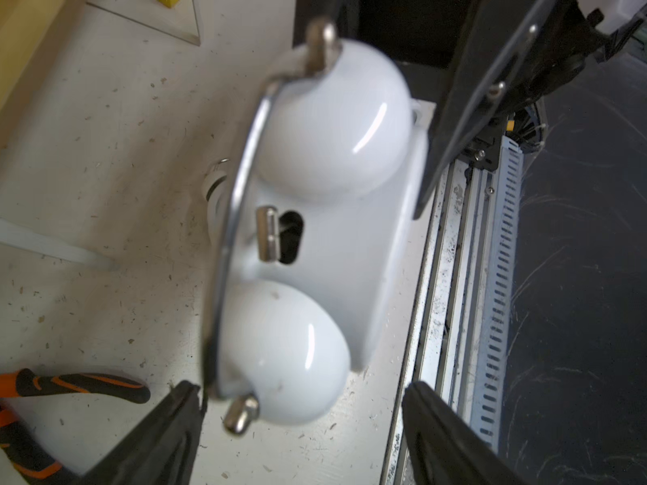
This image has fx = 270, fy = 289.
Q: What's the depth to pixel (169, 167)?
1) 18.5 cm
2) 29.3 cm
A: 2)
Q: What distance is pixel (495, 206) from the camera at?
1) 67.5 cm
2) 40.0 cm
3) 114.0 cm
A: 2)
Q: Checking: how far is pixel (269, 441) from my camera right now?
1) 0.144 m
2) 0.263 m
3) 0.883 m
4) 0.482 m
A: 2)
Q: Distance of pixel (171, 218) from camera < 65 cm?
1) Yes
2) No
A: 1)
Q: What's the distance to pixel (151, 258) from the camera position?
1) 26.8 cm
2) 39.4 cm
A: 1)
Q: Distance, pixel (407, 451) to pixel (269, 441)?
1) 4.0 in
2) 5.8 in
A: 2)
